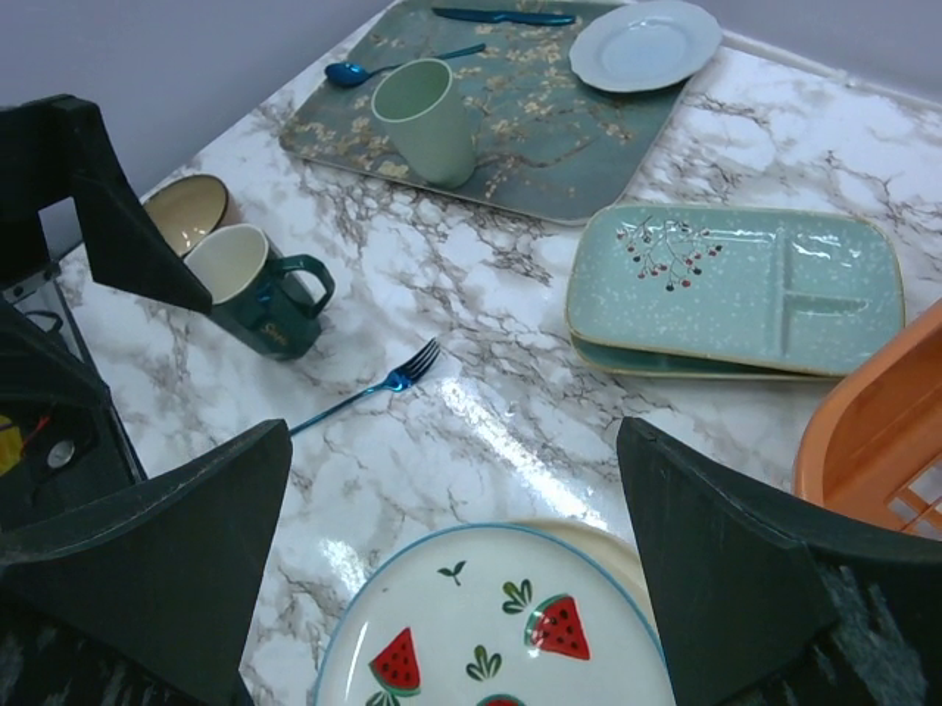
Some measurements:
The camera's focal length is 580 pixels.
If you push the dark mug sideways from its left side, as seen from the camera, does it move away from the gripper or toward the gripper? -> Toward the gripper
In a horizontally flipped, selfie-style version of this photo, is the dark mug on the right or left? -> Right
